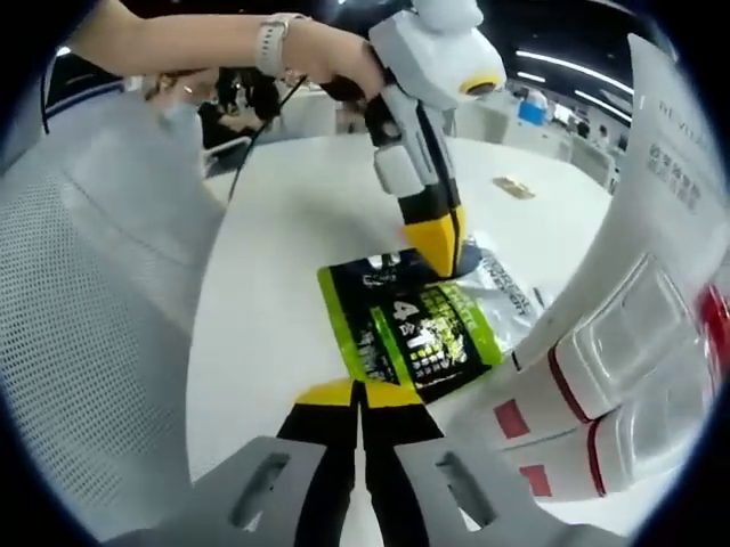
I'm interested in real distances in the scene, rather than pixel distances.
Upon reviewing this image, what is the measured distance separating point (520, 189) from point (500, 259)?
8.91 inches

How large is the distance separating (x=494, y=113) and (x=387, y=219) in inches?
133.58

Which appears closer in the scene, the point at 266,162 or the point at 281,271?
the point at 281,271

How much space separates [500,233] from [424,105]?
16.0cm

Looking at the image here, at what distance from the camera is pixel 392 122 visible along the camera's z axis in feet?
0.38

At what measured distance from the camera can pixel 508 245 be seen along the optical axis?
0.704 ft

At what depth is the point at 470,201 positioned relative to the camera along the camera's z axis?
27.3 cm

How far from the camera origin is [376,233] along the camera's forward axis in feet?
0.71

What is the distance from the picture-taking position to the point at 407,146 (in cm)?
11.8

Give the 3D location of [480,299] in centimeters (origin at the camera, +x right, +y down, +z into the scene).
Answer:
(8.8, 1.8, 16.3)

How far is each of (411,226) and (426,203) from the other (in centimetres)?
1.8

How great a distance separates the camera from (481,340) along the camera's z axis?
138 millimetres

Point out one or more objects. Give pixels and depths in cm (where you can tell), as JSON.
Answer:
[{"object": "white tubes", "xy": [605, 376]}, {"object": "green sachet", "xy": [413, 335], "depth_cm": 14.2}]

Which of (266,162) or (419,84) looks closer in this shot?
(419,84)

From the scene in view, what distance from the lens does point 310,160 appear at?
35.0cm

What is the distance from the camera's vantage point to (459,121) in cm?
274.9

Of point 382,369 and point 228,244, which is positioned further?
point 228,244

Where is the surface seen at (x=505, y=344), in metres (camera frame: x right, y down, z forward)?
(0.095, 0.046, 0.135)
